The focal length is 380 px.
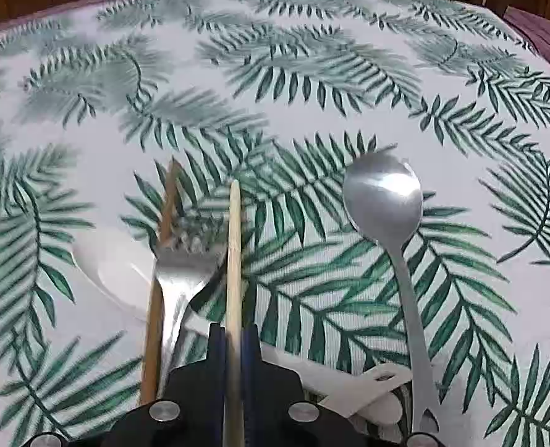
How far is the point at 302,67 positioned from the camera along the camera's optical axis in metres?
0.30

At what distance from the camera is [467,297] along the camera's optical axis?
16.0cm

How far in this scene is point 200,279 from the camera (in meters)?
0.16

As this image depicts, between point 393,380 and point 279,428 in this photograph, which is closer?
point 279,428

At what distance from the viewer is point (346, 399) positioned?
0.13 meters

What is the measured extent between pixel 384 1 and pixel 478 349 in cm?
47.8

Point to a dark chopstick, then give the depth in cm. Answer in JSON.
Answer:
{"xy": [154, 333], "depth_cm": 14.2}

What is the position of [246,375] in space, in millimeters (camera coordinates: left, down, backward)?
(7, 40, -94)

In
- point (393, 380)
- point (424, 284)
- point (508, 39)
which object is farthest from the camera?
point (508, 39)

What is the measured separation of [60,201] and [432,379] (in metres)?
0.22

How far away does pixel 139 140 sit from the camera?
0.793ft

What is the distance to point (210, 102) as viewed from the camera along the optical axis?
0.882ft

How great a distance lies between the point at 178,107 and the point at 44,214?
0.409 feet

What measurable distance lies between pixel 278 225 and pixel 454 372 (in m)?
0.11

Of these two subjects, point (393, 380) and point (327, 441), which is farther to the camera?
point (393, 380)

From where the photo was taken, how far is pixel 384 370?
13.9cm

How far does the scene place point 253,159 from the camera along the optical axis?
22.3 centimetres

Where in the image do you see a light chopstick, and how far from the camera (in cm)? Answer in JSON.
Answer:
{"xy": [235, 259], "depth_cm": 15.2}

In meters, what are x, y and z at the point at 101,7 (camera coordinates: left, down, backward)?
(0.277, -0.368, -0.513)

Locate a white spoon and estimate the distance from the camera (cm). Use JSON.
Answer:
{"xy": [118, 271], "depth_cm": 16.3}

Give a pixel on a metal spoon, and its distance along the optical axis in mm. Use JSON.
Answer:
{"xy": [389, 209], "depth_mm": 176}
